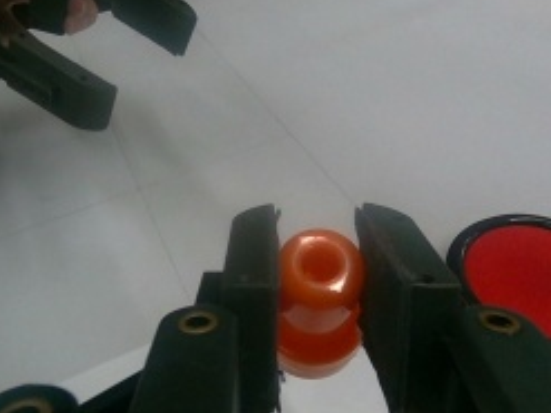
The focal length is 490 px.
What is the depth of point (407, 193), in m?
0.245
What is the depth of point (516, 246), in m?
0.200
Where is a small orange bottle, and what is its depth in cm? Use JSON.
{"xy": [320, 257], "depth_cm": 9.5}
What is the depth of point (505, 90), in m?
0.301
